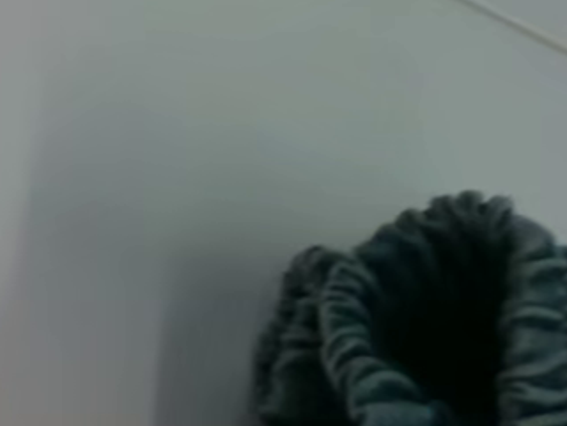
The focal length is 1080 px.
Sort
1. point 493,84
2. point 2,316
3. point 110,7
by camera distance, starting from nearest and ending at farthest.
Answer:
point 2,316 → point 110,7 → point 493,84

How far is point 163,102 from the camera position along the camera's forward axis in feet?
0.851

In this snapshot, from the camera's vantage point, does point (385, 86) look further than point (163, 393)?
Yes

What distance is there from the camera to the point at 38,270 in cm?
21.7

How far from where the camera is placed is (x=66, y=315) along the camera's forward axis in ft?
0.710

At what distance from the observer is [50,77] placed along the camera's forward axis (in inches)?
9.54

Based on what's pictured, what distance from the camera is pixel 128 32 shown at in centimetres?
26.3

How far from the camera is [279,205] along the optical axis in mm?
266

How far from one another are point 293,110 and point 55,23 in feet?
0.224

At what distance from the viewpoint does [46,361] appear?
0.209 meters

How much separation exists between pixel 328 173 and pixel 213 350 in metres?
0.069

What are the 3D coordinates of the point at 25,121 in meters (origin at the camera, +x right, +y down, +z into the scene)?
(-0.056, -0.020, 0.233)

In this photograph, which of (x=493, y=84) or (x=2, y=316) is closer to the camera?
(x=2, y=316)

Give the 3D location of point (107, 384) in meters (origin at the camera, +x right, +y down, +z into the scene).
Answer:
(-0.035, 0.034, 0.215)

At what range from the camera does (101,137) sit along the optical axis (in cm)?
24.3

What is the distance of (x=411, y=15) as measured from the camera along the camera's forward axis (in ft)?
1.117

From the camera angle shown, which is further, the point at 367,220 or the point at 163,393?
the point at 367,220

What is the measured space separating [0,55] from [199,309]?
71mm

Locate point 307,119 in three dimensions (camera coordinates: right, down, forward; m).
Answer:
(0.006, -0.025, 0.287)

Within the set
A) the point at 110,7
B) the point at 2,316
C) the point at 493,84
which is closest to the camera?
the point at 2,316

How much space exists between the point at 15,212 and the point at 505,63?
19.6 centimetres

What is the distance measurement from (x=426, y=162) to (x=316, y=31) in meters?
0.049

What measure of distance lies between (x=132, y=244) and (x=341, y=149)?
0.254 feet
